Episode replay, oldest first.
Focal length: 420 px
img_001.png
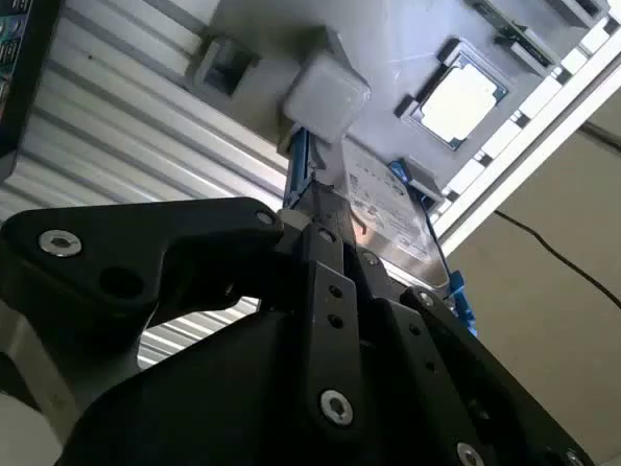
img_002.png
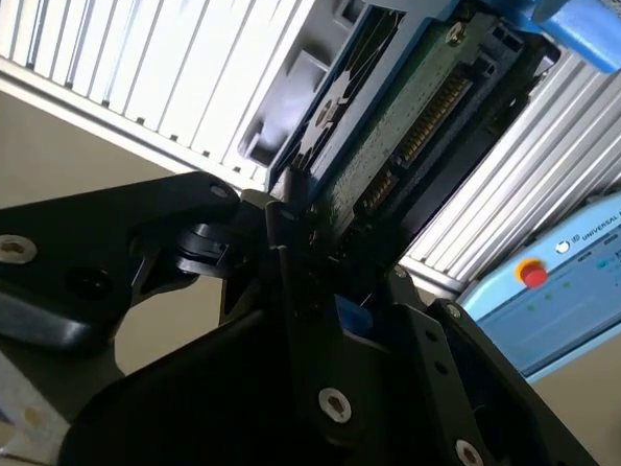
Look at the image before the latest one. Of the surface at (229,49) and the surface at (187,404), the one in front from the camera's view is the surface at (187,404).
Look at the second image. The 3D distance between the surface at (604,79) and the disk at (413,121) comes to 47 cm.
